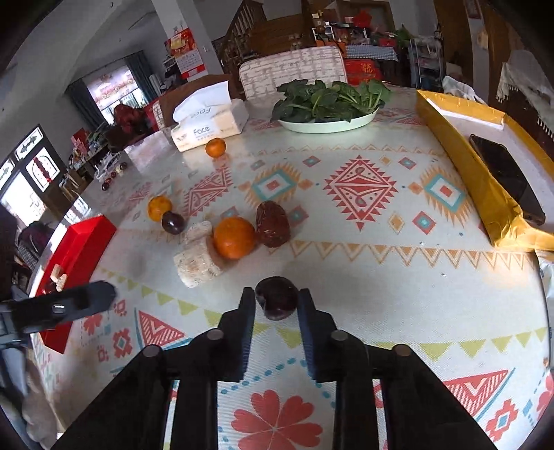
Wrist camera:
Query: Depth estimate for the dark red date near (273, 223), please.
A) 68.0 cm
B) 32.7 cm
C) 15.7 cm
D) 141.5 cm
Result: C) 15.7 cm
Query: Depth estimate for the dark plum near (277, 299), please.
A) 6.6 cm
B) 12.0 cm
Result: B) 12.0 cm
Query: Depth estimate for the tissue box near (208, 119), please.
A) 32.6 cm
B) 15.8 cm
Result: A) 32.6 cm
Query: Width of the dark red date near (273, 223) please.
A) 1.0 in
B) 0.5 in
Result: A) 1.0 in
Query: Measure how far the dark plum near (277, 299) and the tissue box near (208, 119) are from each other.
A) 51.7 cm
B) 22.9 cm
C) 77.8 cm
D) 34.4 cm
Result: D) 34.4 cm
